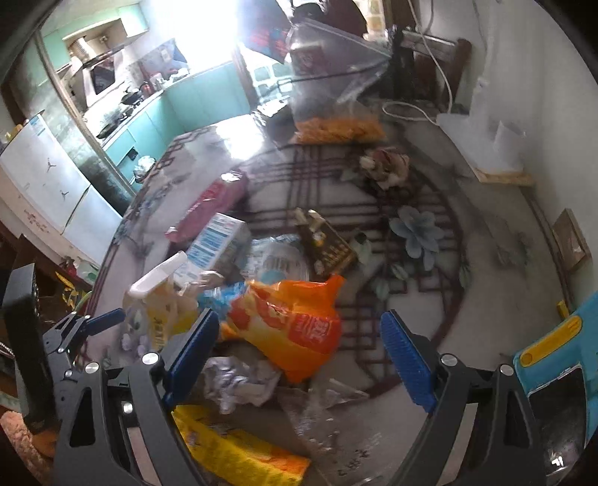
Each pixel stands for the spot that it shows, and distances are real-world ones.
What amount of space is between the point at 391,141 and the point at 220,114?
2.592m

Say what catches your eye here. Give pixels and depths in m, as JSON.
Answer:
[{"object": "orange bag", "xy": [295, 321], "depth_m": 0.187}]

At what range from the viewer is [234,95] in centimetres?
204.0

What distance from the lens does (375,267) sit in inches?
9.90

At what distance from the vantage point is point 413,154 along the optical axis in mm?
340

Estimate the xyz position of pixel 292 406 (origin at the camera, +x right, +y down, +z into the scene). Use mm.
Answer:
(-8, 146, 181)

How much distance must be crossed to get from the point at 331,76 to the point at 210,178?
0.989ft

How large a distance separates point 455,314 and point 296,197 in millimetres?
264

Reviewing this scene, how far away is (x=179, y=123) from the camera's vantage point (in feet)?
7.416

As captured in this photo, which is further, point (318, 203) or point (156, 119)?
point (156, 119)

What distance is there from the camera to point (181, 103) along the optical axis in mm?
2036

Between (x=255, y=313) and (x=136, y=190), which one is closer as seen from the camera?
(x=255, y=313)

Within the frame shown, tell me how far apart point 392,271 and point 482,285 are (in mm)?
118

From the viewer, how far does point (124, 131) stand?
1401 mm

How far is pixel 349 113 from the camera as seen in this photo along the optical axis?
0.348 meters

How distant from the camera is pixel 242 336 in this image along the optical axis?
0.189 metres

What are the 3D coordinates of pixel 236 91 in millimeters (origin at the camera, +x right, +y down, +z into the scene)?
(-701, -1753, 1998)

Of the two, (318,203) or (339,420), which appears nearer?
(339,420)
